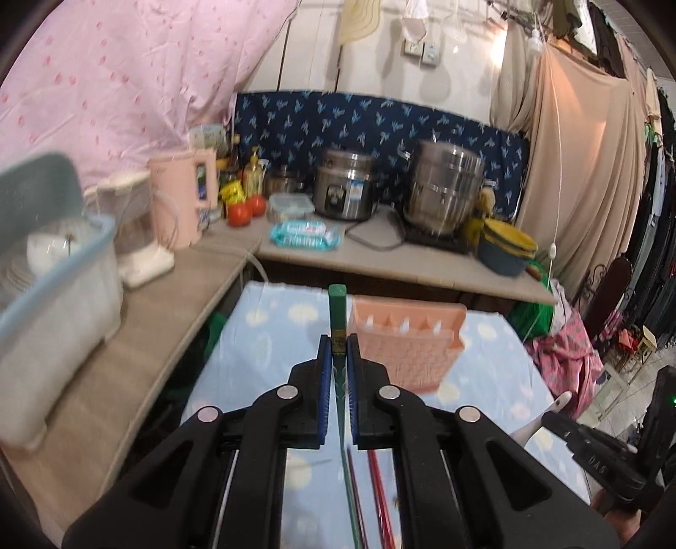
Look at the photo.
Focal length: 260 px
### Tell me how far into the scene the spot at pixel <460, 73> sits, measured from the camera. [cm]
90.4 cm

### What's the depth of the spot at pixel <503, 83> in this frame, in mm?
838 mm

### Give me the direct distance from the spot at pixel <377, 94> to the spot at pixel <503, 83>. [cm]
67.5 cm

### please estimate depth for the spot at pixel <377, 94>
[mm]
1014 mm

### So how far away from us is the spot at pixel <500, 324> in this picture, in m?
0.598 m

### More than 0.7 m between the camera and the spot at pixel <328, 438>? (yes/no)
no

